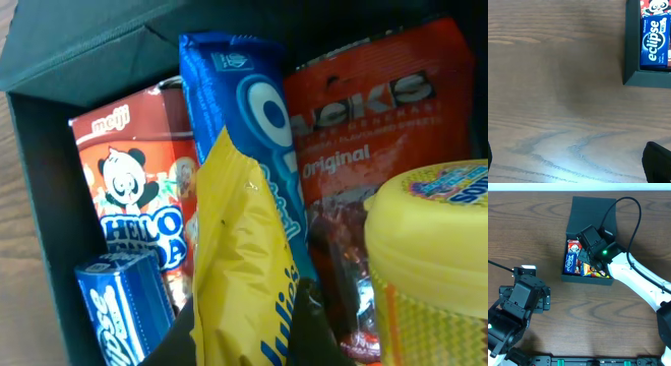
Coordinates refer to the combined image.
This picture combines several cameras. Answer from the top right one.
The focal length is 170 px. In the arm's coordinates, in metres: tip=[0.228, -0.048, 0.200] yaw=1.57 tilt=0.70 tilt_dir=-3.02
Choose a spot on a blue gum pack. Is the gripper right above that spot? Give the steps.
Blue gum pack: at (654, 43)
Going straight down, the gripper lands at: (576, 138)
Gap right in the image ≈ 0.120 m
Gap up in the image ≈ 0.139 m
Image right, in the arm's axes = (cos(yaw), sin(yaw)) = (cos(1.57), sin(1.57)) = (0.001, 1.000)
Image up, in the arm's axes = (-sin(yaw), cos(yaw)) = (-1.000, 0.001)
Move = gap right × image right + gap up × image up = 0.120 × (0.001, 1.000) + 0.139 × (-1.000, 0.001) = (-0.139, 0.120) m
Goal = tip + move = (0.228, -0.048) + (-0.139, 0.120) = (0.089, 0.072) m
Length of the move = √((-0.139)² + 0.120²) = 0.184 m
Lined up (within 0.02 m)? 0.184 ≥ 0.02, so no
